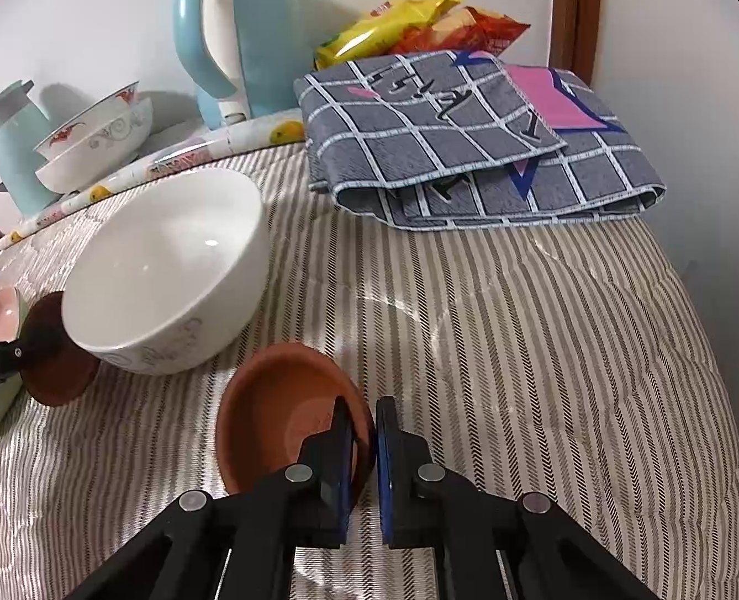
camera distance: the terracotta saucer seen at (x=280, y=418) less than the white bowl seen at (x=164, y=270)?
Yes.
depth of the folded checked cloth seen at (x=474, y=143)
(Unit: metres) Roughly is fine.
0.21 metres.
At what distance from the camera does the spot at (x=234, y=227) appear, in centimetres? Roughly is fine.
17 centimetres.
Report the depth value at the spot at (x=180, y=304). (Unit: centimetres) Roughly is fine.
18 centimetres.
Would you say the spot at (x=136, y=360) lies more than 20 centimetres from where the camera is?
No.
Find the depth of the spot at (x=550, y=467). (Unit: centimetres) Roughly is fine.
12 centimetres.
